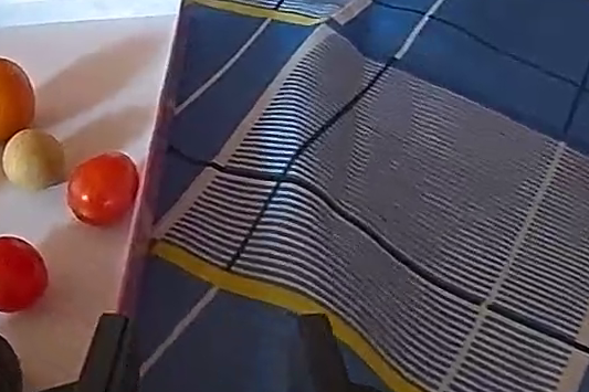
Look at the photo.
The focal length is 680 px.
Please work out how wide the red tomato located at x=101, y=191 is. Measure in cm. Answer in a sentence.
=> Side to side, the width of the red tomato located at x=101, y=191 is about 2.7 cm.
